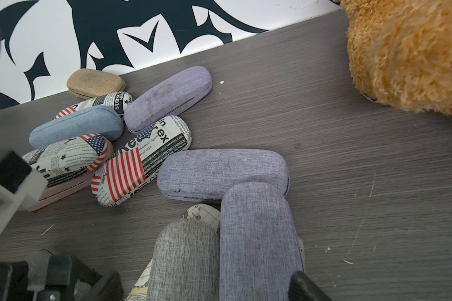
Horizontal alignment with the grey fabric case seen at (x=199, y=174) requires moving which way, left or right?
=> left
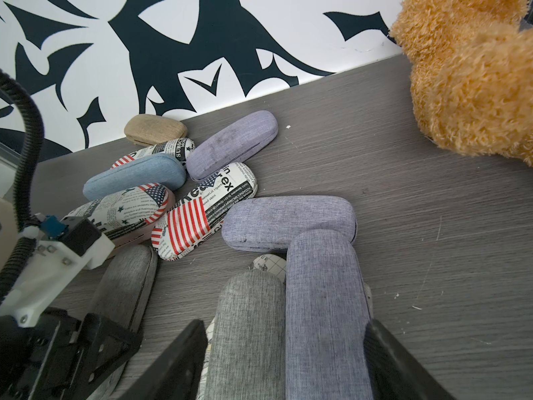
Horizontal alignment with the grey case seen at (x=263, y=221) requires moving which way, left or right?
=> left
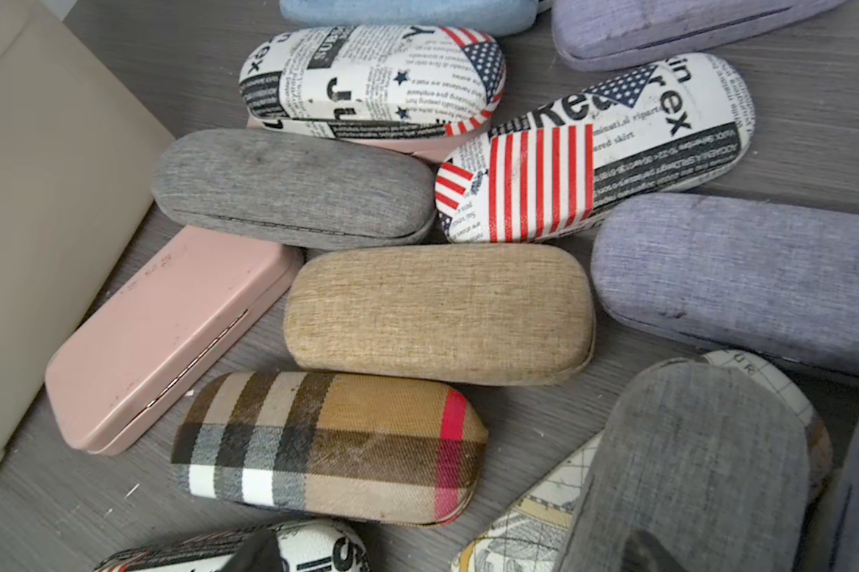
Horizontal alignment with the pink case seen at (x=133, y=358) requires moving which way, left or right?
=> left
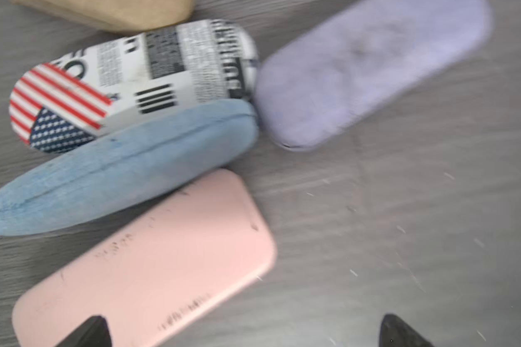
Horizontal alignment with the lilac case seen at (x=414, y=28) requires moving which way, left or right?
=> right
